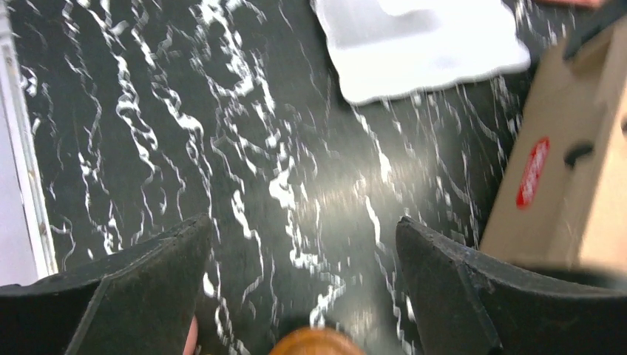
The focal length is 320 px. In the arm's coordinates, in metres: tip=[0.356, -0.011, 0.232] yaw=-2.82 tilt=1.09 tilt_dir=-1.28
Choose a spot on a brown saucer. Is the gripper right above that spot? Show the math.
Brown saucer: pixel (305, 342)
Spot straight below the gripper: (293, 237)
Error right in the picture ≈ 0.011 m
Error up in the picture ≈ -0.102 m
Picture right, in the arm's axes = (cos(yaw), sin(yaw)) = (cos(-2.82), sin(-2.82)) = (-0.949, -0.316)
Picture up, in the arm's axes = (-sin(yaw), cos(yaw)) = (0.316, -0.949)
Move = error right * picture right + error up * picture up = 0.011 * (-0.949, -0.316) + (-0.102) * (0.316, -0.949) = (-0.043, 0.093) m
New position = tip + move = (0.356, -0.011) + (-0.043, 0.093) = (0.313, 0.082) m
Length of the move = sqrt((-0.043)^2 + 0.093^2) = 0.102 m
Lined up (within 0.02 m)? 0.102 >= 0.02, so no
